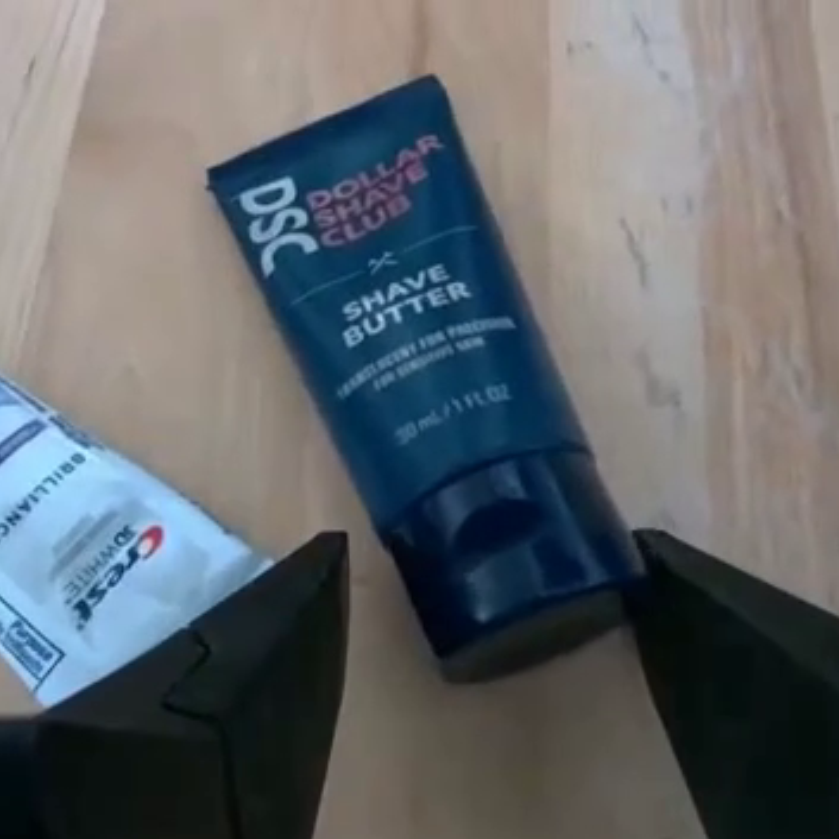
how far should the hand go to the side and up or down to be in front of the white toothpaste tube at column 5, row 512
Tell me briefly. Slide 2.7 in to the left and 0.2 in up.
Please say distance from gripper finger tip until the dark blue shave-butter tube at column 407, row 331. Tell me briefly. Roughly 1.4 in.
